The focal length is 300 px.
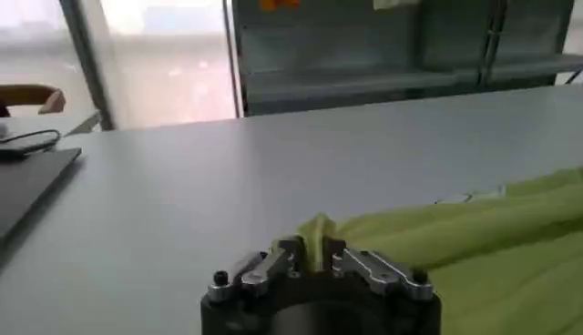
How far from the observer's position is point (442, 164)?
36.8 centimetres

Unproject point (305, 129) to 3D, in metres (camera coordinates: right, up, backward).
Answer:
(0.022, 0.070, -0.511)

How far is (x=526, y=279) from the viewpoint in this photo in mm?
196

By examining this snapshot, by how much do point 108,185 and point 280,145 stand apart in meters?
0.228

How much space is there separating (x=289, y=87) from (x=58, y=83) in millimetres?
1195

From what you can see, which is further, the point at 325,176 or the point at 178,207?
the point at 325,176

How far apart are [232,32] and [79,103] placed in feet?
3.512

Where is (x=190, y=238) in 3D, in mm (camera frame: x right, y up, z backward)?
(-88, -58, -258)

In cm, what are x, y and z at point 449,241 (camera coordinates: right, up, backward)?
(11.3, -5.1, -21.6)

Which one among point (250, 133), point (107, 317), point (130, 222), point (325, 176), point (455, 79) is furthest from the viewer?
point (455, 79)

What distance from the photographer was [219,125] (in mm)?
550

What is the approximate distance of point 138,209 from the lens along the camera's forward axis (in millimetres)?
302

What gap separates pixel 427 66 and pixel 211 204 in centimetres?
149.6

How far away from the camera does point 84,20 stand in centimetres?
138.6

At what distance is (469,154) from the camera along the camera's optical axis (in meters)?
0.393

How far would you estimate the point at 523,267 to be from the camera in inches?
8.15

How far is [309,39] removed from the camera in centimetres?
142.1

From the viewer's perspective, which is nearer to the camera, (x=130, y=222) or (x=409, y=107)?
(x=130, y=222)

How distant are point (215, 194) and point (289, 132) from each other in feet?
0.692

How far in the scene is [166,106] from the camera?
1.609m

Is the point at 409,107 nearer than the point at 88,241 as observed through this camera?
No

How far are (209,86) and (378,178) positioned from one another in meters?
1.440

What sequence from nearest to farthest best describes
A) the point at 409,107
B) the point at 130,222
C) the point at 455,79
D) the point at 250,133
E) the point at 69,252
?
the point at 69,252, the point at 130,222, the point at 250,133, the point at 409,107, the point at 455,79
